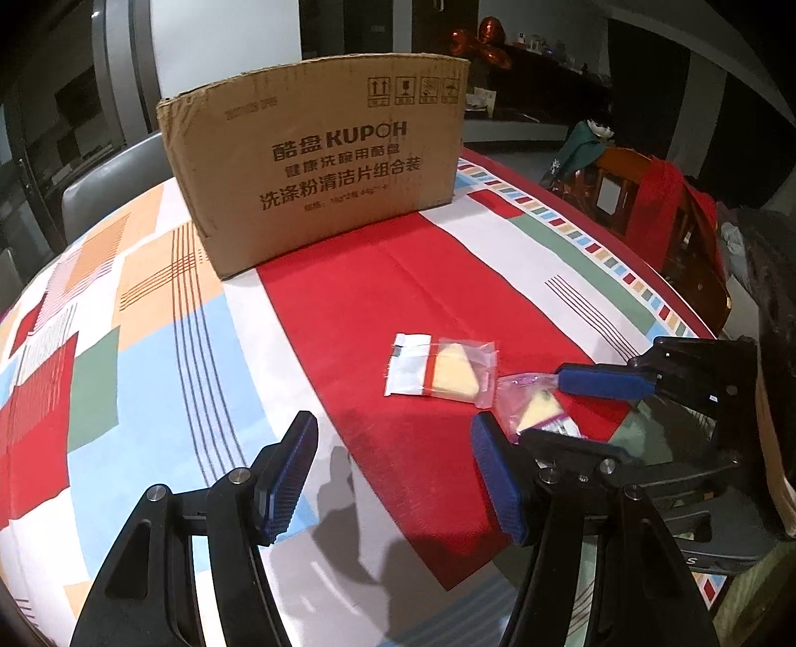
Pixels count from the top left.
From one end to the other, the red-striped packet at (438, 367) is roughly sixty millimetres.
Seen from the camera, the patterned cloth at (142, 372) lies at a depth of one hundred sixty-five millimetres.
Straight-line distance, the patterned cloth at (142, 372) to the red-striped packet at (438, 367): two hundred six millimetres.
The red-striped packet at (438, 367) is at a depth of one hundred sixty-five millimetres.
